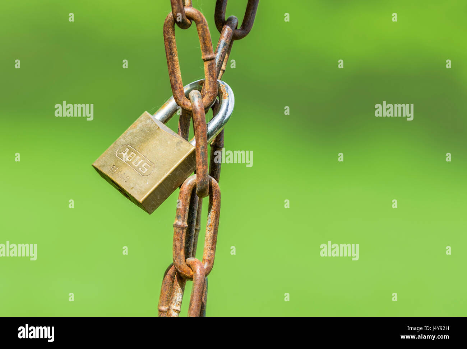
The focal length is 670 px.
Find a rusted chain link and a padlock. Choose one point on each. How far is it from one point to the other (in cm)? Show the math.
Rusted chain link: pixel (200, 142), depth ≈ 28.4 cm
Padlock: pixel (157, 153), depth ≈ 31.1 cm
Gap across the image ≈ 2.2 cm
Depth gap = 31.1 - 28.4 = 2.7 cm
Total distance = √(gap across the image² + depth gap²) = √(2.2² + 2.7²) = 3.5 cm
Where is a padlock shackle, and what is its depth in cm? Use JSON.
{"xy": [213, 122], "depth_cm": 31.4}
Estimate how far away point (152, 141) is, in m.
0.313
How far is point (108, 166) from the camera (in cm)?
31.3
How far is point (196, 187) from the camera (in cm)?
29.1
